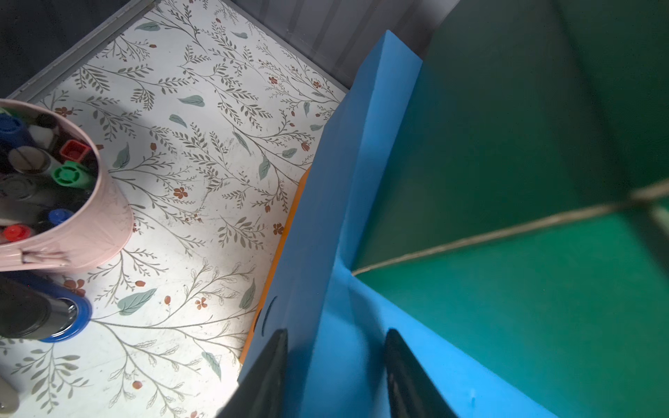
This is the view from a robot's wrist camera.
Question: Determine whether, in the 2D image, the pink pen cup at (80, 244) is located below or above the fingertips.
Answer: Above

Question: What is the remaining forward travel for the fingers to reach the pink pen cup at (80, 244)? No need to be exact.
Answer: 0.08 m

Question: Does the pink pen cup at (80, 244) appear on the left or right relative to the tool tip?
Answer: Left

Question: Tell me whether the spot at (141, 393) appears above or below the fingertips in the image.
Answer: Below

